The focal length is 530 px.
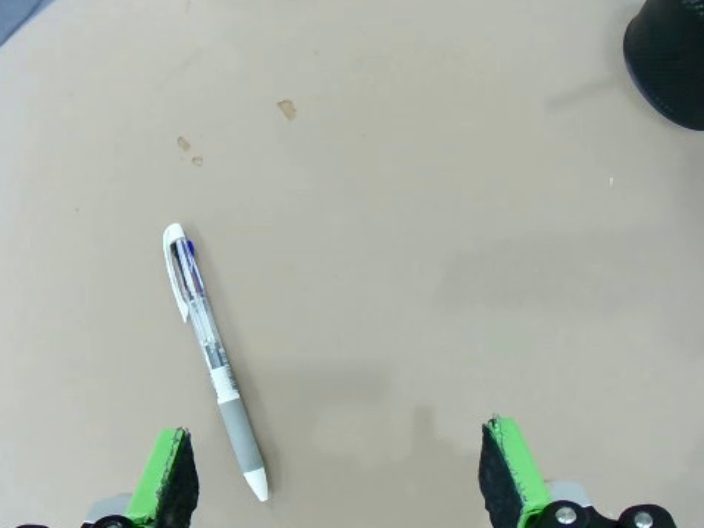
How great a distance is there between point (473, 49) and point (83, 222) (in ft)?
0.76

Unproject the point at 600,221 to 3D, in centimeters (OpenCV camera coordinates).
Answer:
(12.3, -2.2, 24.4)

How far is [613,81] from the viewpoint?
0.835 ft

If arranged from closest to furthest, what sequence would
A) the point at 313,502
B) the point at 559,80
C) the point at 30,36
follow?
the point at 313,502, the point at 559,80, the point at 30,36

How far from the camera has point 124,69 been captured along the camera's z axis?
27.9 centimetres

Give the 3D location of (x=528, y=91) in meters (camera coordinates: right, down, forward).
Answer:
(0.092, -0.089, 0.257)

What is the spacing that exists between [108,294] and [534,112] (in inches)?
9.42

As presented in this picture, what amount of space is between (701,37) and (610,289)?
128mm

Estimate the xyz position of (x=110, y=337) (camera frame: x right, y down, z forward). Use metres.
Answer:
(-0.124, 0.037, 0.254)

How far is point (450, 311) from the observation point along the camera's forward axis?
0.24m

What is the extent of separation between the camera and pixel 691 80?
21.4 centimetres

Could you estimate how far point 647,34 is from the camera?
0.23 m

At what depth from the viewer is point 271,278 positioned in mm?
252

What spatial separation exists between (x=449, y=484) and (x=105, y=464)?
0.574 feet

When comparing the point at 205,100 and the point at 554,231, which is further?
the point at 205,100

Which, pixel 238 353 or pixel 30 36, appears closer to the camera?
pixel 238 353

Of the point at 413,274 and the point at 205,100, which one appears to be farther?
the point at 205,100

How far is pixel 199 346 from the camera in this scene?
0.25m

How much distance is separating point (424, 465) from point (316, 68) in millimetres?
205

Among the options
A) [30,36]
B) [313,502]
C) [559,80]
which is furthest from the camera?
[30,36]

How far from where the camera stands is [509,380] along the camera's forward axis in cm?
23.6

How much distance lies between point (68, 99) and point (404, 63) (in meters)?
0.20

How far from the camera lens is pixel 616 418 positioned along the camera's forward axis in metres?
0.23
